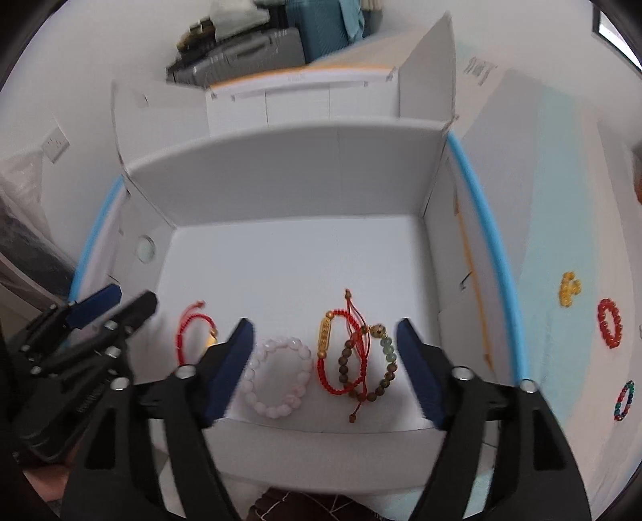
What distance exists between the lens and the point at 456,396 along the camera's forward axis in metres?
0.062

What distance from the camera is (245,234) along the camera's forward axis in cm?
27.7

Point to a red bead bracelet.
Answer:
(610,323)

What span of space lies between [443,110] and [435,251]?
134 mm

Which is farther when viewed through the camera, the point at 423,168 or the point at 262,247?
the point at 262,247

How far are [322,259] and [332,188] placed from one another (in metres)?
0.071

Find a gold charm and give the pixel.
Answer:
(324, 337)

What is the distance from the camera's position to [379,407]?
0.179m

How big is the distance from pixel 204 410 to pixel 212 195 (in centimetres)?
23.8

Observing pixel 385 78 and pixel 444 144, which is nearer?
pixel 444 144

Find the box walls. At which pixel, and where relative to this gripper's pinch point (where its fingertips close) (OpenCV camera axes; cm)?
[301, 172], offset (-2.5, -11.8, 8.9)

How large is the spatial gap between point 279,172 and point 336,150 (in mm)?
59

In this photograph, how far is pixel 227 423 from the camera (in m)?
0.175

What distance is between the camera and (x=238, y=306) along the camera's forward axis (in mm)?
237

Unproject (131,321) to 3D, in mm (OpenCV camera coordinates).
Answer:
(-124, 38, 116)

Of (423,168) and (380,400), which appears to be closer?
(380,400)

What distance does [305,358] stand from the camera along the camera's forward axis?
0.673 ft

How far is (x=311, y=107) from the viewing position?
354mm

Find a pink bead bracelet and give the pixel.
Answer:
[277, 373]

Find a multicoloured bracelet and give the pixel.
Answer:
(624,401)

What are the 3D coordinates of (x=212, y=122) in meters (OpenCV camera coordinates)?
(-0.212, -0.256, 0.366)

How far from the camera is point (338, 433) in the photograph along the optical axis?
0.172 m
